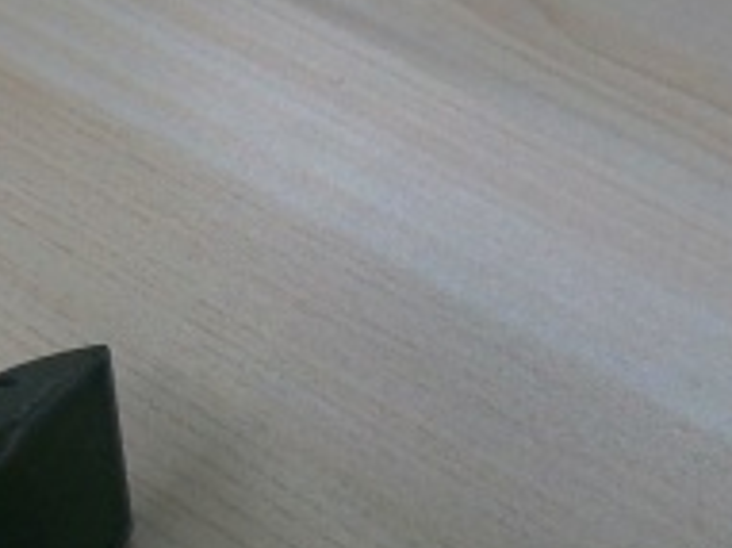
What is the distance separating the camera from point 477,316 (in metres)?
0.109

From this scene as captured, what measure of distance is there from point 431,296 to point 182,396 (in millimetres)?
34

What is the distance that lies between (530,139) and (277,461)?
59 millimetres

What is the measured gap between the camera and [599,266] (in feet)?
0.365

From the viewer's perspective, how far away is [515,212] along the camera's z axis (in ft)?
0.384

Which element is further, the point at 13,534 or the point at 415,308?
the point at 415,308

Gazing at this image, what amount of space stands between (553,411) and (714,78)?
6.2 centimetres

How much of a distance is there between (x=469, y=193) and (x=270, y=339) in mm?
35

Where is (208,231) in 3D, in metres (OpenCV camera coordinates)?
(-0.022, -0.006, 0.120)

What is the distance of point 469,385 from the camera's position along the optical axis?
105 mm

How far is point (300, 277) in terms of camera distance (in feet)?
0.376

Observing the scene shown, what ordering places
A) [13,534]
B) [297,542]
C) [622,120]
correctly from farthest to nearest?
[622,120]
[297,542]
[13,534]

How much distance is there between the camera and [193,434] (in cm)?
10.5

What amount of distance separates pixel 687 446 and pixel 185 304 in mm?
67

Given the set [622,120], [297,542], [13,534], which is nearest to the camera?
[13,534]

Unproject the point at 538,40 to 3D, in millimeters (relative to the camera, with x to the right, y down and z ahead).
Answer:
(28, -37, 133)

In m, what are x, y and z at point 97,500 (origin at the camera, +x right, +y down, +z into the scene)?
(-0.025, 0.021, 0.079)

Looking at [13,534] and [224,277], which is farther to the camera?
[224,277]

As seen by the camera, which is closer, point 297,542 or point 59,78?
point 297,542

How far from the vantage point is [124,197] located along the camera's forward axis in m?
0.124

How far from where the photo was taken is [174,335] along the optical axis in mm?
112

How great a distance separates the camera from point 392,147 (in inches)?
4.91

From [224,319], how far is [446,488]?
3.7 centimetres
